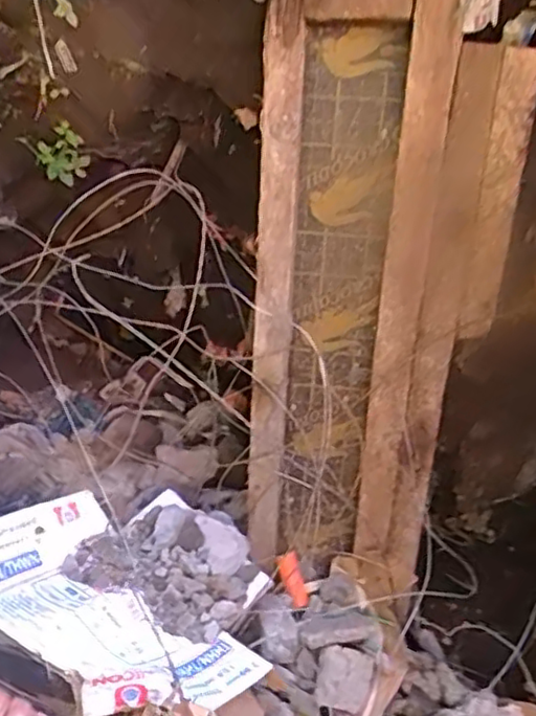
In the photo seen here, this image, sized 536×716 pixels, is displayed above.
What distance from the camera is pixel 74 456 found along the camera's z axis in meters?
1.078

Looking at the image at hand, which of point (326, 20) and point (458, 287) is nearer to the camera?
point (326, 20)

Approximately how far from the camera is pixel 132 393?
120.9 centimetres

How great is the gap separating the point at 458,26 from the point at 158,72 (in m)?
0.361

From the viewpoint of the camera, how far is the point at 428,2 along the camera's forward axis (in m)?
0.732

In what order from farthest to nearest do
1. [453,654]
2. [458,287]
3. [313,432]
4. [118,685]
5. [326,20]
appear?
[453,654], [313,432], [458,287], [326,20], [118,685]

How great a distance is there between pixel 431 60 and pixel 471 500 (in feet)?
2.061

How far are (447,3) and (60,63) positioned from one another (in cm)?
50.9

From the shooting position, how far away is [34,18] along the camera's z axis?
901 millimetres

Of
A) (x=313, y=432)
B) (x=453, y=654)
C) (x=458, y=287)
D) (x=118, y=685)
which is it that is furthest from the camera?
(x=453, y=654)

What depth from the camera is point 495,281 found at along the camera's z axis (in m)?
0.832

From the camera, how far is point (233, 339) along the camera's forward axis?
4.044 ft

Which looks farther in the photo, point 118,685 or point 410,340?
point 410,340

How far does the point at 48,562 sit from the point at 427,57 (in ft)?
2.459

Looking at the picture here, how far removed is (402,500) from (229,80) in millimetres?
585

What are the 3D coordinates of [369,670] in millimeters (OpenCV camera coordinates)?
(135, 419, 887)

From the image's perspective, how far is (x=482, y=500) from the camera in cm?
103.6

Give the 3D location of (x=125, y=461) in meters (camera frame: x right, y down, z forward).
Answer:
(-0.237, 0.172, 1.112)

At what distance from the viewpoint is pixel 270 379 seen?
901 mm

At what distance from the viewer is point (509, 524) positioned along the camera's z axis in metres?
1.264

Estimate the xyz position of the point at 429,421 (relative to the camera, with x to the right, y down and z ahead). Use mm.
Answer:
(210, 84, 885)

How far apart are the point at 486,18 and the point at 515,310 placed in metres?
0.349

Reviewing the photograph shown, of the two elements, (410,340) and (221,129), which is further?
(221,129)
